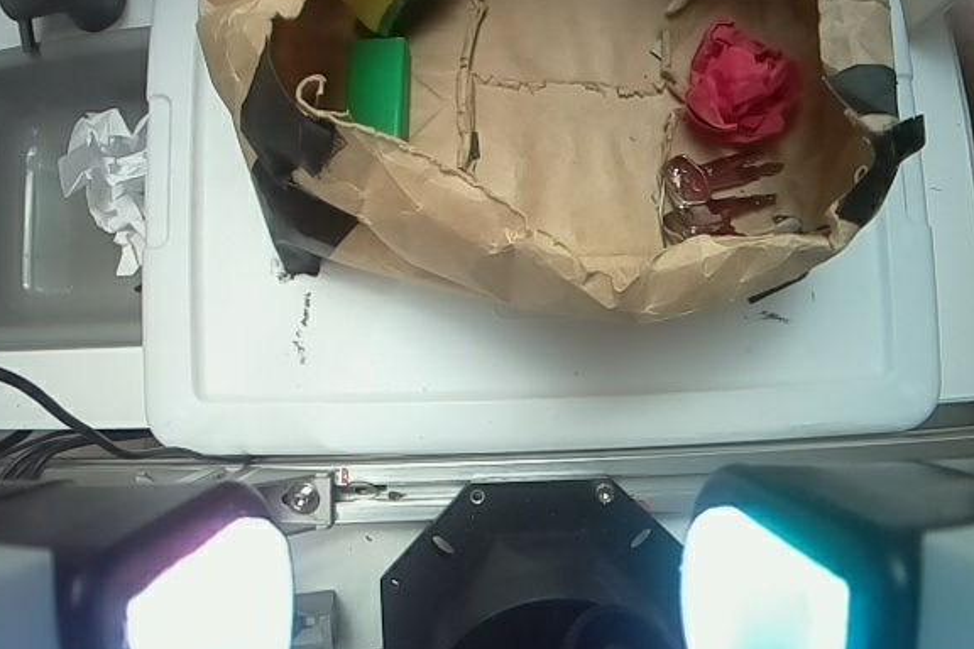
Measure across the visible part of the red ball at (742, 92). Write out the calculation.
Actual size ≈ 5.4 cm
Opposite edges: (692, 61), (788, 121)
Apparent size = √((788 - 692)² + (121 - 61)²) = 113 px
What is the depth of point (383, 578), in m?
0.255
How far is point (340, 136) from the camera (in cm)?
15.6
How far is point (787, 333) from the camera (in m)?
0.272
